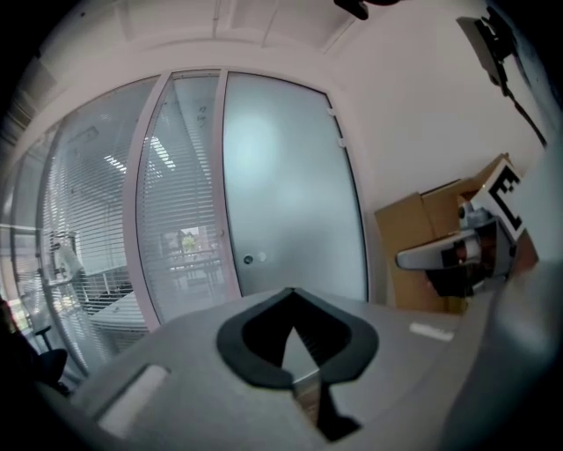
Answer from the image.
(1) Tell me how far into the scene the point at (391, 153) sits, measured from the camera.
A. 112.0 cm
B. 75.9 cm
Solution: B
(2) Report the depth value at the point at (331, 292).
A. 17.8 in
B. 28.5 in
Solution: B
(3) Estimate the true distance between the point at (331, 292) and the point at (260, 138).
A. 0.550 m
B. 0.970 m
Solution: B
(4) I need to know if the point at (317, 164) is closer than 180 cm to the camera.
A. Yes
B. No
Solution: A
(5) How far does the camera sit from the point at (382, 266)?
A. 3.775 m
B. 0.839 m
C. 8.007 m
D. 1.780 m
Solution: B
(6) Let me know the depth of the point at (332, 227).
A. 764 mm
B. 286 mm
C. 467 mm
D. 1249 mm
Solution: A
